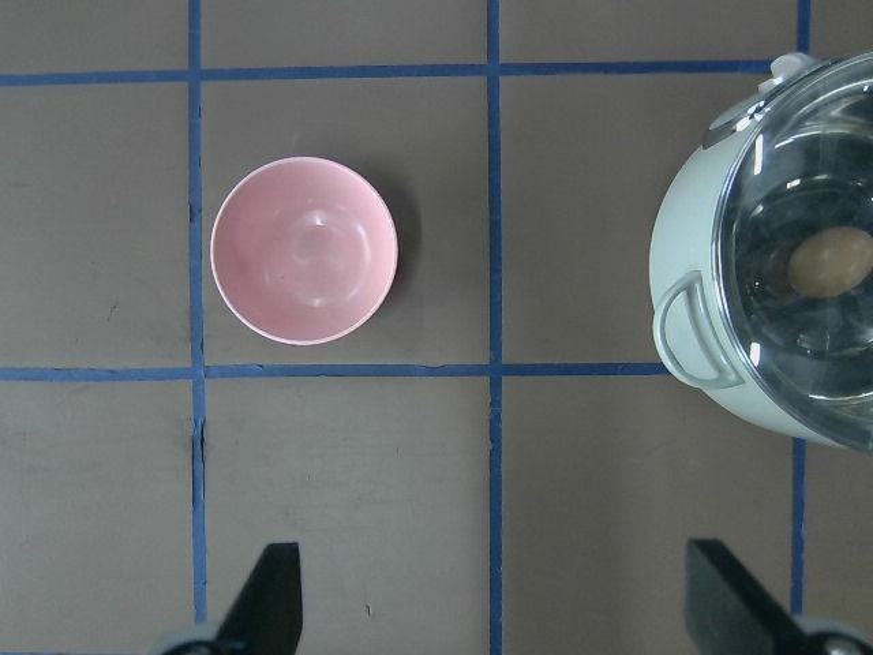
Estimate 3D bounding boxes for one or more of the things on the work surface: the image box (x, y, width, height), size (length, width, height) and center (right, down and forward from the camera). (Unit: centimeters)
pink bowl: [210, 157, 187, 188]; [13.2, 13.0, 5.0]; [-9.6, -5.6, 48.4] cm

